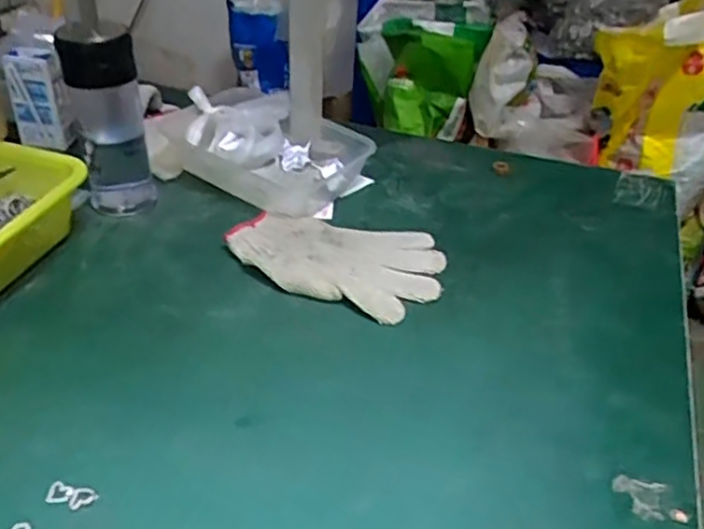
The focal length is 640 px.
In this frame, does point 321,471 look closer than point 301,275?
Yes

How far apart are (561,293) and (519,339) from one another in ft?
0.283

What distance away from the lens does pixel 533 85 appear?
5.729ft

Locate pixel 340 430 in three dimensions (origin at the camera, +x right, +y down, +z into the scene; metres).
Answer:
(-0.008, 0.120, 0.463)

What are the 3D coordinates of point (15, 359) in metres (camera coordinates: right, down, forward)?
(-0.273, 0.077, 0.518)

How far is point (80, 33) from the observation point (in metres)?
0.586

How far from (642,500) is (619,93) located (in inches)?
53.56

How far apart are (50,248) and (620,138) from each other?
150.7 cm

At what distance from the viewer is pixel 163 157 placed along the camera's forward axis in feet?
2.480

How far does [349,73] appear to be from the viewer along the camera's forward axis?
1857 mm

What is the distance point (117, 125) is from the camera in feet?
2.140

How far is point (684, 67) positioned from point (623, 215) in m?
0.899

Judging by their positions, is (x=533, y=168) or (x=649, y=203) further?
(x=533, y=168)

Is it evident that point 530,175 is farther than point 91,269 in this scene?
Yes

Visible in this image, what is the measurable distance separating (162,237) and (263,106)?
212 mm

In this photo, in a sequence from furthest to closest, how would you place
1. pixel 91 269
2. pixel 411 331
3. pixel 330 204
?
pixel 330 204
pixel 91 269
pixel 411 331

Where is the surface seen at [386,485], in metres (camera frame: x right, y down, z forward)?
(0.023, 0.149, 0.430)

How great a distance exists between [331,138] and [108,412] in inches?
17.86

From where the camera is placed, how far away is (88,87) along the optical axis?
2.053ft

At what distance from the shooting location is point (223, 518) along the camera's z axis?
40.0 centimetres

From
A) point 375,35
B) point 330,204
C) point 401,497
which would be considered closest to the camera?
point 401,497

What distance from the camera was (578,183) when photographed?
75.8 centimetres

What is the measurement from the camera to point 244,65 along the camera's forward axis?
7.602ft
